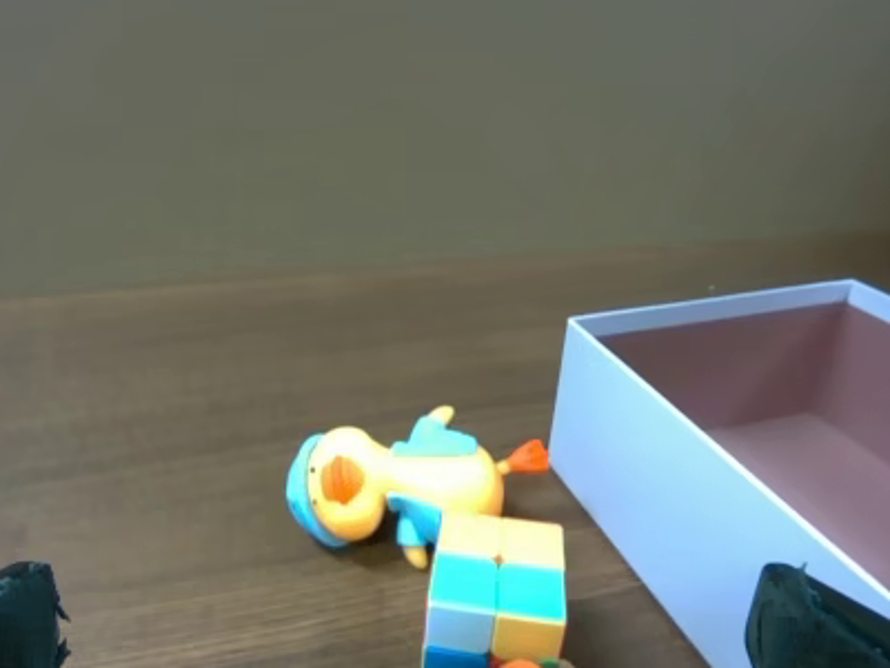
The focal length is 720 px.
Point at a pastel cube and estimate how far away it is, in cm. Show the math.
Position in the image: (531, 540)
Edge pixels: (502, 540), (562, 546)
Apparent span = sqrt((562 - 502)^2 + (546 - 540)^2) = 60 px
True span: about 2.3 cm
Distance = focal length * true span / apparent span = 720 * 2.3 / 60 = 27.6 cm
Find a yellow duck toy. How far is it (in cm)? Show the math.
Position in the image: (429, 476)
Edge pixels: (294, 515), (547, 463)
Apparent span = sqrt((547 - 294)^2 + (515 - 463)^2) = 258 px
True span: about 12.2 cm
Distance = focal length * true span / apparent span = 720 * 12.2 / 258 = 34.0 cm
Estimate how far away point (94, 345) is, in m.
0.512
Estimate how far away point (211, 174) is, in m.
0.573
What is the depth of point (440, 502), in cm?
32.2
